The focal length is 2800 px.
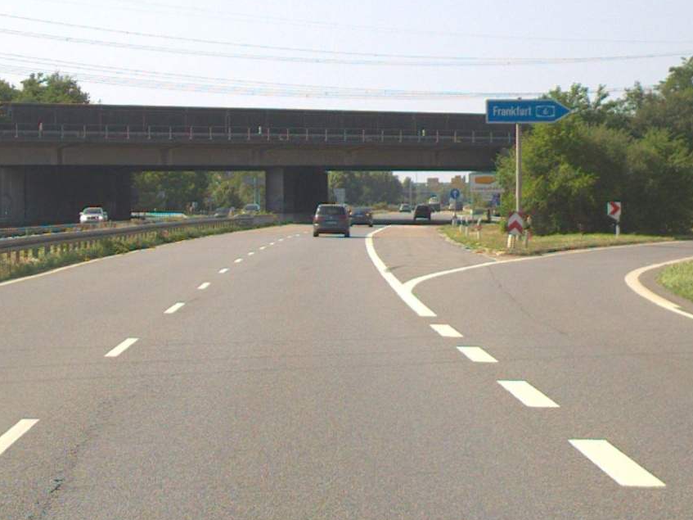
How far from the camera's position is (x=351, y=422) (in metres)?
19.7

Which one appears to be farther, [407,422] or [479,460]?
[407,422]

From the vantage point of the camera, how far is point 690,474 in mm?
16532

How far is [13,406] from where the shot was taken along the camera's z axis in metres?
20.8

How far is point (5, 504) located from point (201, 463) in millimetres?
2559

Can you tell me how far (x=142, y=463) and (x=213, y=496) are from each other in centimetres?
185

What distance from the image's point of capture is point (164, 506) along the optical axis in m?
14.2

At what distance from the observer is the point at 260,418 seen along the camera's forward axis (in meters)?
20.2

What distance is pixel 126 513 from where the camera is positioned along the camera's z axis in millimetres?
13921

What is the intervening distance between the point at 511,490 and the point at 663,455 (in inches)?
105

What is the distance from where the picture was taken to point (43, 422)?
19019 millimetres

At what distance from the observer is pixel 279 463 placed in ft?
54.8

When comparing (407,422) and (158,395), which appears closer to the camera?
(407,422)

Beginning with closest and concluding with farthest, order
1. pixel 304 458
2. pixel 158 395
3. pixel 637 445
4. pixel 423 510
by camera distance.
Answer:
pixel 423 510
pixel 304 458
pixel 637 445
pixel 158 395

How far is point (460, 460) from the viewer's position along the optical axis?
1719 cm

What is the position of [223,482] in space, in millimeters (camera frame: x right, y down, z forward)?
(-673, 1216, 15405)

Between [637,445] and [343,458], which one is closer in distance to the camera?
[343,458]

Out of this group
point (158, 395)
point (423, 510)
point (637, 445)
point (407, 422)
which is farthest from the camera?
point (158, 395)

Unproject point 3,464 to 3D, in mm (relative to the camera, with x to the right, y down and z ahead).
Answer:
(-1990, 1179, 16267)

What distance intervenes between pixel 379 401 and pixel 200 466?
235 inches

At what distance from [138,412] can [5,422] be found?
1.42 m

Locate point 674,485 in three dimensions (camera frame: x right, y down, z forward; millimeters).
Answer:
(1843, 1256, 15772)

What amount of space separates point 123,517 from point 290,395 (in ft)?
28.1
